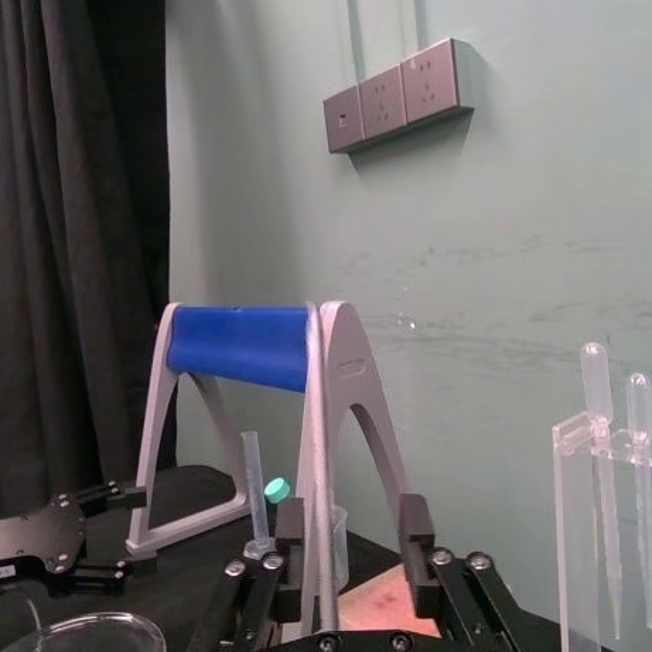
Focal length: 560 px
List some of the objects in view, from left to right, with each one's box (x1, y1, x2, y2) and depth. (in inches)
plastic pipette: [242, 431, 274, 559]; 23.9 in
teal cap: [264, 477, 291, 503]; 19.8 in
grey power outlet: [324, 85, 365, 153]; 34.3 in
clear plastic beaker: [332, 506, 349, 591]; 21.0 in
grey power outlet: [359, 65, 407, 140]; 31.7 in
grey power outlet: [402, 38, 472, 123]; 28.6 in
plastic pipette: [580, 342, 622, 639]; 13.1 in

